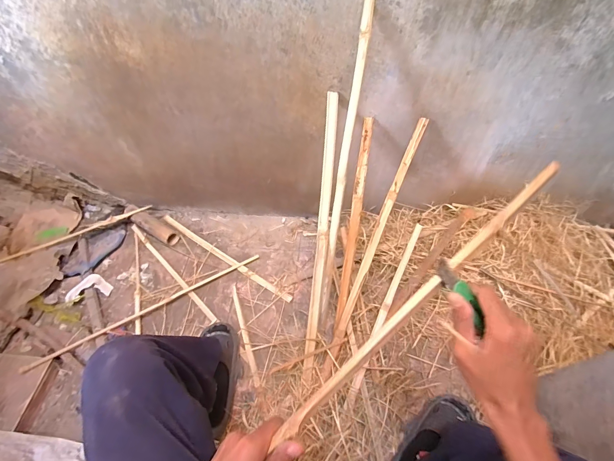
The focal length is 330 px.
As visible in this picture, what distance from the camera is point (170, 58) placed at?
0.793 m

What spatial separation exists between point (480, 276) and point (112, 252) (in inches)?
49.65

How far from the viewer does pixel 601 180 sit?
3.158 ft

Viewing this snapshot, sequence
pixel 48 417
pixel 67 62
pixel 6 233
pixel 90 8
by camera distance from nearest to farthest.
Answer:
pixel 90 8
pixel 67 62
pixel 48 417
pixel 6 233

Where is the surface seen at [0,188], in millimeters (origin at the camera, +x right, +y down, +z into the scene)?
(-1168, -159, 1240)

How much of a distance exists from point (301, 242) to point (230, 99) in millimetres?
546

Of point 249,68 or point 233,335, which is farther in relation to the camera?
point 233,335

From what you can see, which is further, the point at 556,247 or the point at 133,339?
the point at 556,247

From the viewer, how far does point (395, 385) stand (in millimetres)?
878

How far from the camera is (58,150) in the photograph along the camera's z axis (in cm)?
108.0

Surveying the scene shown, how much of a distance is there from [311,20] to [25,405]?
1229mm

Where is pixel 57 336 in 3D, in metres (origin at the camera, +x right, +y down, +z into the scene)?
(-0.773, 0.329, 1.011)

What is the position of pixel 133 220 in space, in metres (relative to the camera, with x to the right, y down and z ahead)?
(-0.660, -0.039, 1.238)

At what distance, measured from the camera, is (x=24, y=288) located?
1076 mm

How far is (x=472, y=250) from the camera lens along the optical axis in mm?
383

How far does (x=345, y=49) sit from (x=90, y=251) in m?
1.110

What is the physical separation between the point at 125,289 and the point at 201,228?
33.0 cm

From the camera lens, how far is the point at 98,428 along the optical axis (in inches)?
16.39

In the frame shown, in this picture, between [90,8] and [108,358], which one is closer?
[108,358]

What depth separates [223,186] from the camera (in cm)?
115.4

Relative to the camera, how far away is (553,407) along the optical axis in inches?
24.56

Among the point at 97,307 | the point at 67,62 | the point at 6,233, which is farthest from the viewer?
the point at 6,233

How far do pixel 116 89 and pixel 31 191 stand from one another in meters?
0.701
